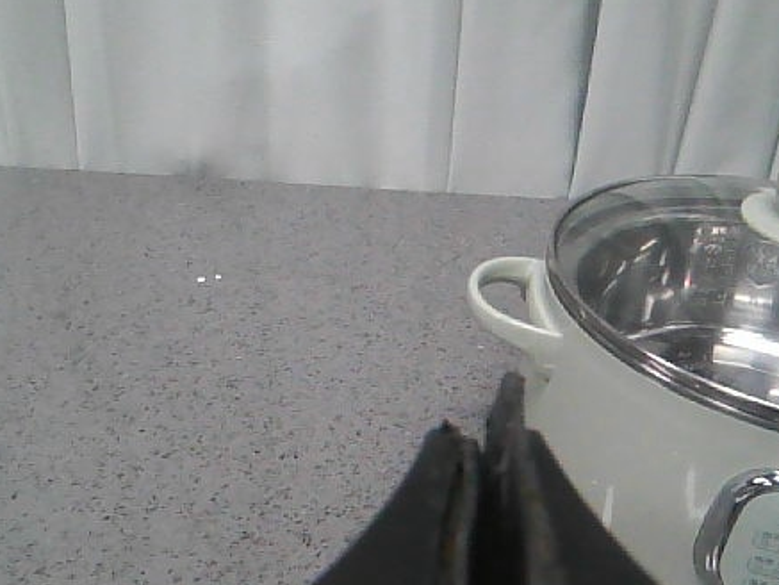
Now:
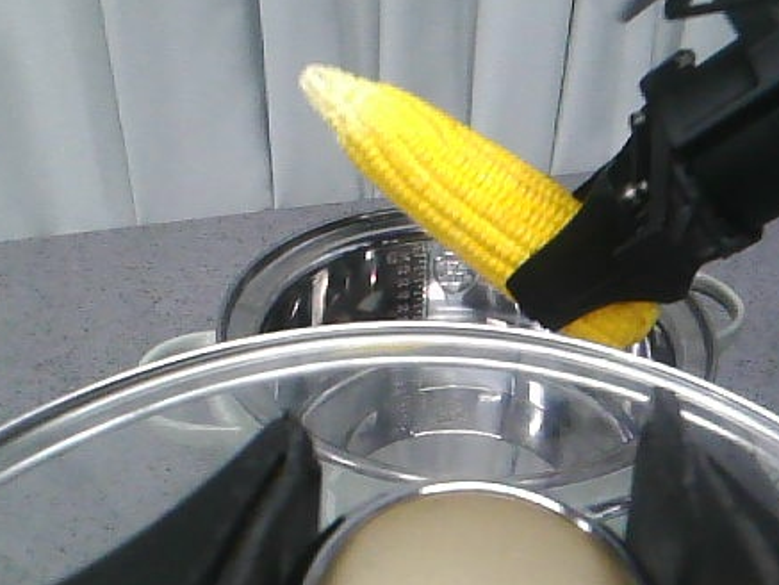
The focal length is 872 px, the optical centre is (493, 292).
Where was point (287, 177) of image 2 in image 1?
[588, 169]
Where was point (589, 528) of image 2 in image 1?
moved
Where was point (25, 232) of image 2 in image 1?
[355, 182]
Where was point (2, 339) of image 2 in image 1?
[327, 262]
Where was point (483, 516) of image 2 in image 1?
moved
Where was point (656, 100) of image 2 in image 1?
moved
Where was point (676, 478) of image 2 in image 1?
on the gripper
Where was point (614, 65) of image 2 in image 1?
out of view
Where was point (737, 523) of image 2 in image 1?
on the gripper
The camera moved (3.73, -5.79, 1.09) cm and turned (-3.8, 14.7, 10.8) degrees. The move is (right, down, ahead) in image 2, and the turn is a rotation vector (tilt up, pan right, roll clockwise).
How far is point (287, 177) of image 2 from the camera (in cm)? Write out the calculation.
Match in image 1: (588, 169)
Lens distortion: small
With the camera's turn undone = (588, 169) rotated by (3.8, -14.7, -10.8) degrees = (333, 113)
Parallax in y = 113 - 177 = -64 px
Pixels from centre = 113 - 292 = -179 px
Depth = (focal length · move down - pixels from centre · move ahead) / parallax = (872 · (-5.79) - (-179) · 1.09) / (-64) = (-5048.88 - (-195.11)) / (-64) = -4853.77 / (-64) = 75.8 cm
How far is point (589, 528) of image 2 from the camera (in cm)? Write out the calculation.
Match in image 1: it moved, so can't triangulate
Depth by eye ≈ 9.8 cm
